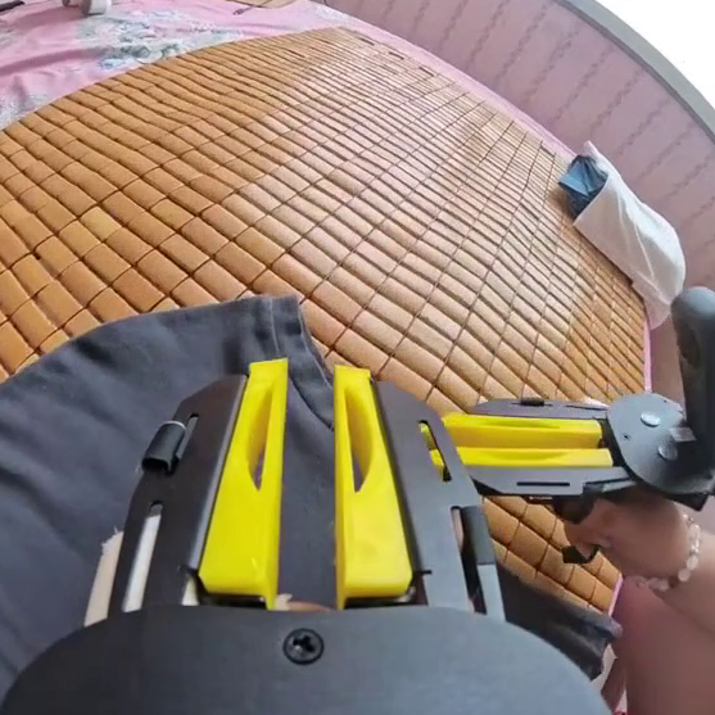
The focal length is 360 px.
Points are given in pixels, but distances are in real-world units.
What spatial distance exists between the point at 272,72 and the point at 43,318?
21.65 inches

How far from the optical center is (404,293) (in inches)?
13.97

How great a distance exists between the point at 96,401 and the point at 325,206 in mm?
296

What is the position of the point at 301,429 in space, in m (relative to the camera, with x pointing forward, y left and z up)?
(0.253, 0.040, -0.051)

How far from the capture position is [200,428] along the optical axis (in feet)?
0.288

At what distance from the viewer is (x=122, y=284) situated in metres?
0.256

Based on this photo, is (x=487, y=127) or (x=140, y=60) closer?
(x=140, y=60)

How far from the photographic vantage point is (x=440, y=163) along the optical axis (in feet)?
1.676

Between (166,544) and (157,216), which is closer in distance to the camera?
(166,544)

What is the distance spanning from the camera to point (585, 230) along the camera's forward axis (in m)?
0.574

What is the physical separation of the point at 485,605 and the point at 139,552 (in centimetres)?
6.9

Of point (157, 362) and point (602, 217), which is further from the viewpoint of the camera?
point (602, 217)

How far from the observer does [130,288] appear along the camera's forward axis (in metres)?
0.257

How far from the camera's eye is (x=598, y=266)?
0.558 m

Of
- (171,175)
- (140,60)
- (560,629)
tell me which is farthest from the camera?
(140,60)

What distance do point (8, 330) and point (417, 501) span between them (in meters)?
0.320

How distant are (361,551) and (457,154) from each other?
63.9 centimetres

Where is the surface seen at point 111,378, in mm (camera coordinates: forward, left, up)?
(220, 175, -14)

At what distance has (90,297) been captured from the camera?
0.788 ft

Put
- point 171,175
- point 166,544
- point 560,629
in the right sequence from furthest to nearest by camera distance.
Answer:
1. point 171,175
2. point 560,629
3. point 166,544

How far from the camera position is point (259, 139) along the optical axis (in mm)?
396

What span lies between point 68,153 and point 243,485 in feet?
1.498

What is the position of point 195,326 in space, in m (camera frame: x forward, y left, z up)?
(0.261, 0.125, 0.024)
